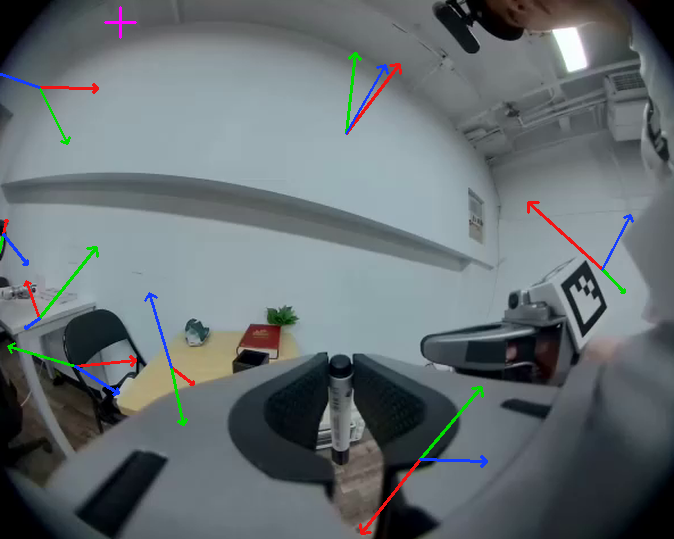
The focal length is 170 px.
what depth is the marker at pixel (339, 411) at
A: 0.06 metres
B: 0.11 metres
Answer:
B
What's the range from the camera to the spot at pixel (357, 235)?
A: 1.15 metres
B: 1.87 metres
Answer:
A
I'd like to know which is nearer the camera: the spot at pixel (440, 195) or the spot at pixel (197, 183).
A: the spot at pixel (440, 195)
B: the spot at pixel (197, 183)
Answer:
B
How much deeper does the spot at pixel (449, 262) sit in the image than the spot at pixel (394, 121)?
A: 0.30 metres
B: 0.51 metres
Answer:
B
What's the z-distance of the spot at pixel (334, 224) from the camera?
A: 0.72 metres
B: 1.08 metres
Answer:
B
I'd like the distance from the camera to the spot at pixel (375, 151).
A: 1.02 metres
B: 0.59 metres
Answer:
A
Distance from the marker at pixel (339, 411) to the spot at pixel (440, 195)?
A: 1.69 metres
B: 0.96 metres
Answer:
A
